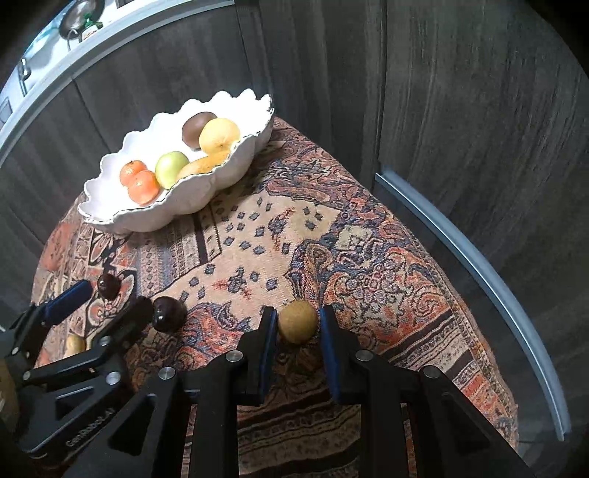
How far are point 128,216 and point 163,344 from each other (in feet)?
0.36

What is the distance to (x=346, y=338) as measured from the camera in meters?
0.09

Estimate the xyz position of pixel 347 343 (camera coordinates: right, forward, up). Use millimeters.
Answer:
(20, 85, -36)

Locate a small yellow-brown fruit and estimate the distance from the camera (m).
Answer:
[297,322], 0.106 m

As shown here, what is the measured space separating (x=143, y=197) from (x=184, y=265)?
0.12 metres

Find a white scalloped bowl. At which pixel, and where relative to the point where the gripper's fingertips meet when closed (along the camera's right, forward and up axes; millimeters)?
(206,191), offset (-79, 49, 89)

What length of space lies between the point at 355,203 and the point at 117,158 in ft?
1.19

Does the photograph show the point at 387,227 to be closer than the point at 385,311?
No

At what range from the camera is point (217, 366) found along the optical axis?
6.7 centimetres

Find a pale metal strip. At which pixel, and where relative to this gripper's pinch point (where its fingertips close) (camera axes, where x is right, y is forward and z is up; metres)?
(478, 272), offset (0.225, 0.088, 0.013)

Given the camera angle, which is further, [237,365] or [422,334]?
[422,334]

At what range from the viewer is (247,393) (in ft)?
0.20

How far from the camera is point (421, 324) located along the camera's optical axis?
13.7cm

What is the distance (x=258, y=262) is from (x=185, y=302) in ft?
0.23

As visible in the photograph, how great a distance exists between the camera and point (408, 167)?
26.1 cm

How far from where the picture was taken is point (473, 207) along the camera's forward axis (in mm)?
192

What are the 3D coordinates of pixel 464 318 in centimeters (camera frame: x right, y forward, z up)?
(13.2, 14.0, -5.2)

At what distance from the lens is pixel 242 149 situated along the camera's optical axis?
174 mm

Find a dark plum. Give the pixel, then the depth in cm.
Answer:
(168, 314), 14.7 cm

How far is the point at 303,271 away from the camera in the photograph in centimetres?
15.8

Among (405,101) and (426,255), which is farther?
(405,101)
